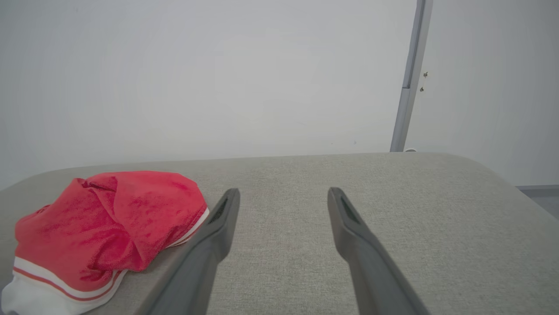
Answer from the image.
the garment near (109, 222) depth	228 millimeters.
d(pixel (437, 274), the garment near (109, 222))	337 millimeters.
distance from camera to pixel (143, 274)	233 millimeters.
distance between pixel (360, 180) and pixel (453, 258)	158 millimeters.
camera depth of pixel (129, 223)	210 millimeters.
distance from camera to pixel (483, 139)	663 millimeters.
d(pixel (143, 274), pixel (129, 223))	67 millimeters.
